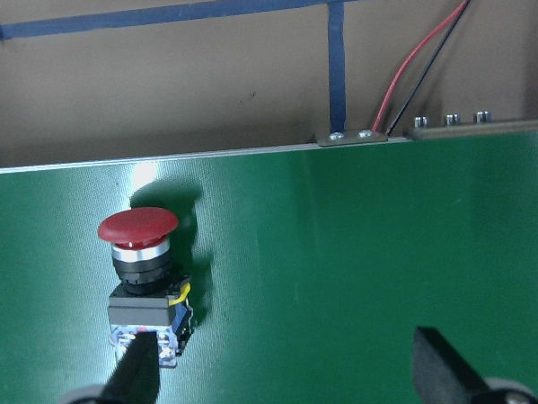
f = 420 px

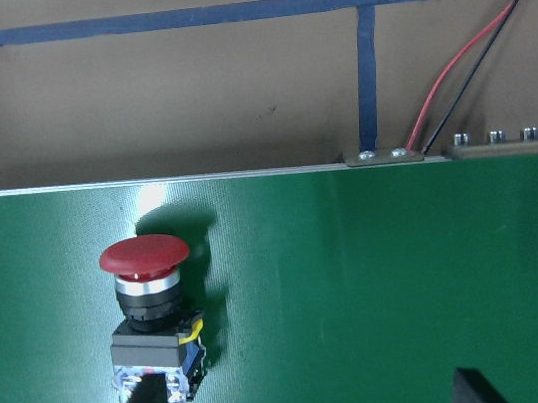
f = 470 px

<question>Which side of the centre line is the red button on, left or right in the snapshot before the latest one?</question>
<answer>Left.</answer>
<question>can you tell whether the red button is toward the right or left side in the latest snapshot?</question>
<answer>Left.</answer>
